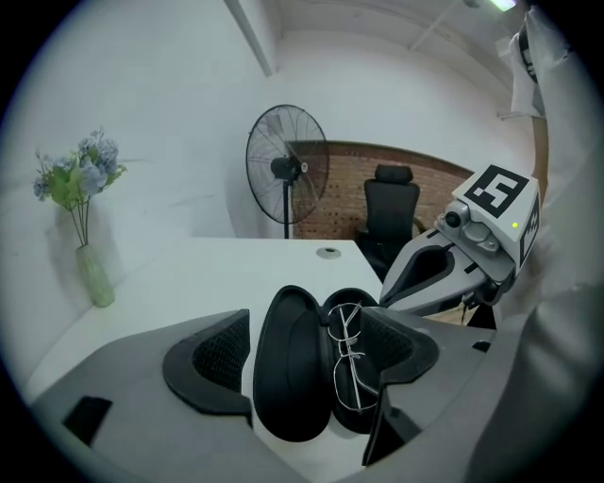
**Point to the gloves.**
I can't spot any gloves.

